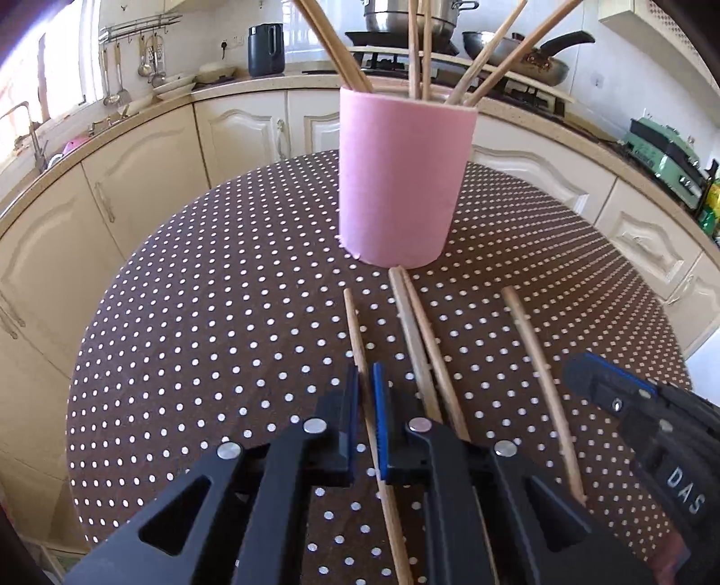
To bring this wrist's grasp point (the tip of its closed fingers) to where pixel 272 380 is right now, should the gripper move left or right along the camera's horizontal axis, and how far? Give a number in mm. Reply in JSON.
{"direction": "left", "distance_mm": 45}

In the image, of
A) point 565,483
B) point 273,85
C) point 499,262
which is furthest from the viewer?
point 273,85

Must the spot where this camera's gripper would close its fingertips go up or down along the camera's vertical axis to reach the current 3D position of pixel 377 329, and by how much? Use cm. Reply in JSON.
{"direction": "up", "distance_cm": 1.9}

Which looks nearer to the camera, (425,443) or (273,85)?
(425,443)

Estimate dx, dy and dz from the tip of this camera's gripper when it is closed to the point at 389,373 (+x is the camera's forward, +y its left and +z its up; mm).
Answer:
(7, -14, -2)

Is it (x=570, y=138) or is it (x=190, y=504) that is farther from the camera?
(x=570, y=138)

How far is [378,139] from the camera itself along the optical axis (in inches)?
4.82

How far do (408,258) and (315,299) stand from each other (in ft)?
0.219

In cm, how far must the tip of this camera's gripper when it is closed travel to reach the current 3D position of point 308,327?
4.2

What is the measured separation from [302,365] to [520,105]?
0.711 m

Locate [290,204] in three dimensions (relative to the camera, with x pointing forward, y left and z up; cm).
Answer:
(23.5, 6.6, 8.7)

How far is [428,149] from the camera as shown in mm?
123

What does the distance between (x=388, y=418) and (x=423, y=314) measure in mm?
86

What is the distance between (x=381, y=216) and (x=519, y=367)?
122mm

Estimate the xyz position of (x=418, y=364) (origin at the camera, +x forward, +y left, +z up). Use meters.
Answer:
(0.136, -0.028, -0.032)

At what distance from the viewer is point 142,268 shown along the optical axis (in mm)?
175

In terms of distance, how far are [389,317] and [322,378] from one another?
0.053m

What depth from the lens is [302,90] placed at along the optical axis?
20.68 inches

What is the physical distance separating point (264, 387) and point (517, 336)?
0.150m

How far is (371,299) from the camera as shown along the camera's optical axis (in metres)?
0.168

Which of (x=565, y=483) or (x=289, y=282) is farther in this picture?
(x=289, y=282)

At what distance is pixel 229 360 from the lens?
135mm

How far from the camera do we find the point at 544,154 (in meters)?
0.430

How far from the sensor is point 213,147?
0.752 metres

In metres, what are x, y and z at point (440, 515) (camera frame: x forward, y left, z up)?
(0.046, -0.017, -0.047)

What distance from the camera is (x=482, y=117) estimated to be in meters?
0.438

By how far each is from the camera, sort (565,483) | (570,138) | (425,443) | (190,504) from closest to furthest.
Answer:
(190,504), (425,443), (565,483), (570,138)
